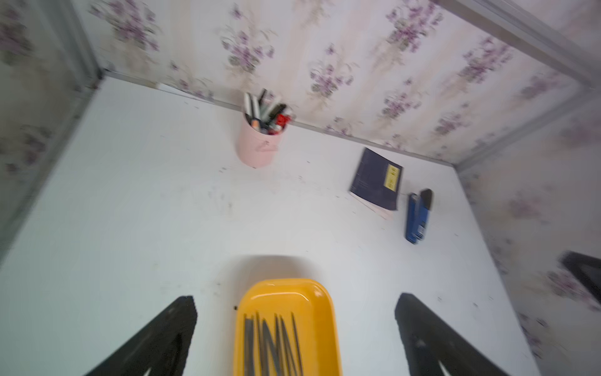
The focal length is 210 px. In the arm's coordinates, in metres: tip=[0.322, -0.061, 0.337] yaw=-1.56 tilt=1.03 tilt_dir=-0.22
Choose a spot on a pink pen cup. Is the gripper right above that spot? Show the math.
Pink pen cup: at (257, 145)
Spot straight below the gripper: (228, 312)
Gap right in the picture ~ 0.010 m
Gap up in the picture ~ 0.287 m
Picture right, in the arm's axes = (cos(yaw), sin(yaw)) = (cos(-1.56), sin(-1.56)) = (0.011, -1.000)
Picture up, in the arm's axes = (-sin(yaw), cos(yaw)) = (1.000, 0.011)
Move = gap right * picture right + gap up * picture up = 0.010 * (0.011, -1.000) + 0.287 * (1.000, 0.011) = (0.287, -0.007) m
New position = tip + move = (0.322, -0.061) + (0.287, -0.007) = (0.609, -0.068) m
Length of the move = sqrt(0.287**2 + (-0.007)**2) = 0.287 m
Lined up (within 0.02 m)? 0.287 >= 0.02, so no
